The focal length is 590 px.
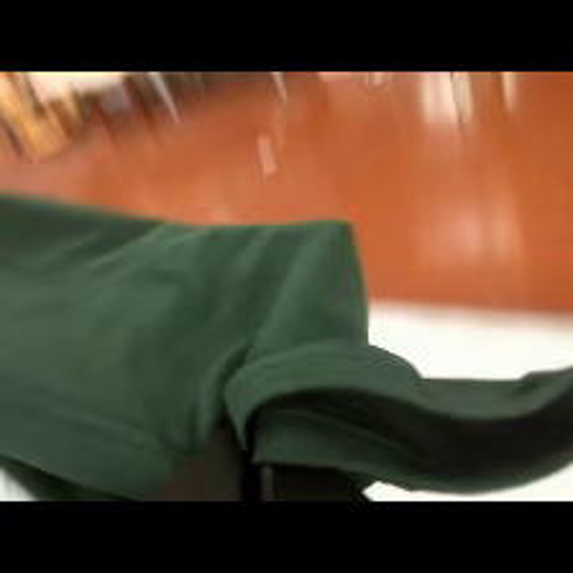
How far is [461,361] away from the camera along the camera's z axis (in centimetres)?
67.8

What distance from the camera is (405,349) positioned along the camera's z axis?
0.724 meters

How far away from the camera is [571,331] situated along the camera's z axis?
65.0cm

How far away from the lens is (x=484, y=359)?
0.667 m

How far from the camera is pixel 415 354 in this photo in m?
0.713

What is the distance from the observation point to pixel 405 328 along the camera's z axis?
74.5 cm
